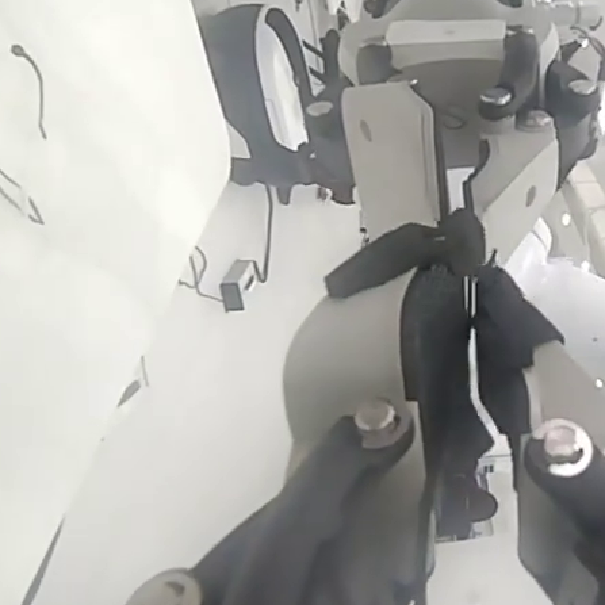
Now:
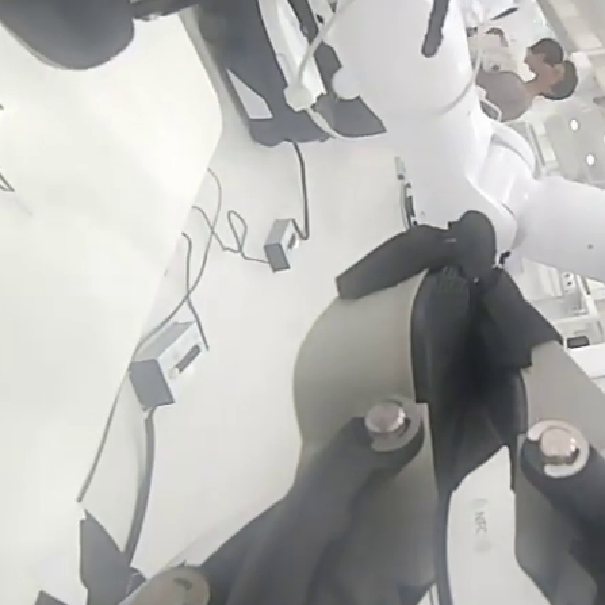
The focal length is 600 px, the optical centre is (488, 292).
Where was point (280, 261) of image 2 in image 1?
[235, 301]
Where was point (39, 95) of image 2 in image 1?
[75, 129]
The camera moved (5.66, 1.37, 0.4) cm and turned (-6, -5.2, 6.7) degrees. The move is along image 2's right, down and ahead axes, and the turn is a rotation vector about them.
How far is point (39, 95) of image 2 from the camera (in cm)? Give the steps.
Same point in image 1: (75, 129)
Lens distortion: small
With the camera's turn undone = (75, 129) rotated by (6, 5.2, -6.7) degrees = (121, 117)
Parallax in x = 121 - 39 = 82 px
Pixels from centre = 121 - 488 = -367 px
Depth = (focal length * move right - pixels from centre * move ahead) / parallax = (600 * 5.66 - (-367) * 0.4) / 82 = (3396 - (-146.8)) / 82 = 3542.8 / 82 = 43.2 cm
